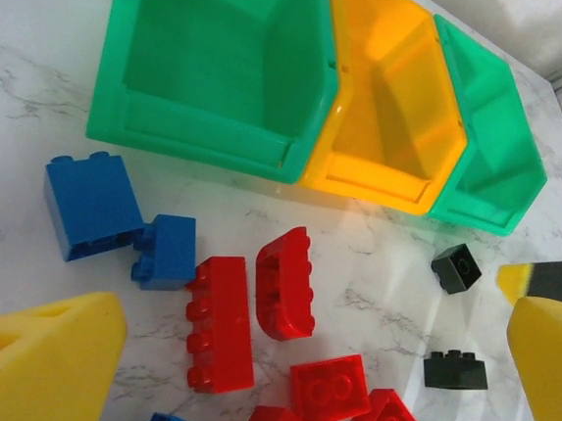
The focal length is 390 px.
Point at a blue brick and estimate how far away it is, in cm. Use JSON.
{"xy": [88, 192], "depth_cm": 17.2}
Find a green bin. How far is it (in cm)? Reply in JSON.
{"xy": [219, 74], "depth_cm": 27.9}
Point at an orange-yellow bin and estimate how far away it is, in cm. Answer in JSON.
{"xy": [390, 143], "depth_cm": 34.6}
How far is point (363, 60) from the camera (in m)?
0.38
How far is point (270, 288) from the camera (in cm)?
22.2
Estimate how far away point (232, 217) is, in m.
0.24
